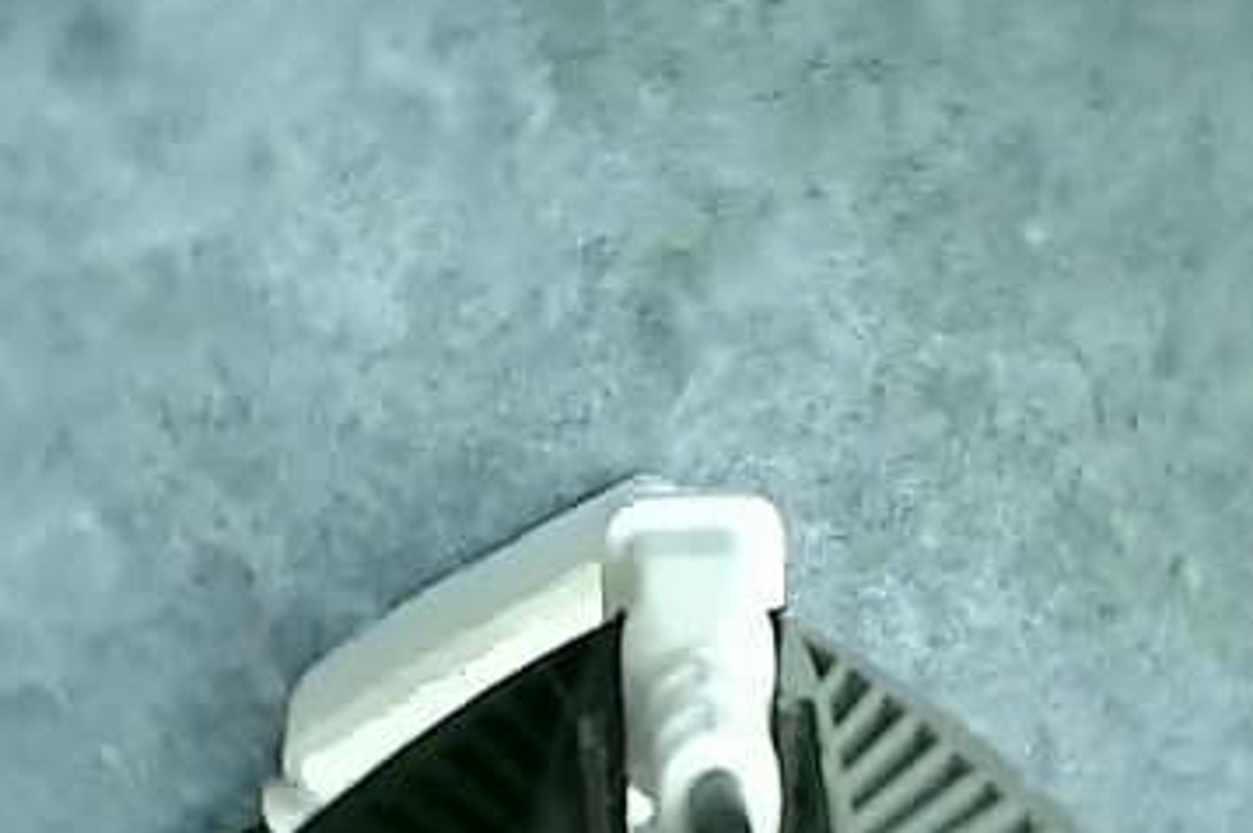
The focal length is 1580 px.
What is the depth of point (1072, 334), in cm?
18.8
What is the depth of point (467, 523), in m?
0.18
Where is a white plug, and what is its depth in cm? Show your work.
Location: (694, 565)
Endpoints: (624, 677), (775, 677)
Apparent size = 775 - 624 = 151 px
Actual size ≈ 1.2 cm
Depth = focal length × actual size / apparent size = 1580 × 1.2 / 151 = 12.6 cm
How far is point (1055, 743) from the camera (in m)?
0.21
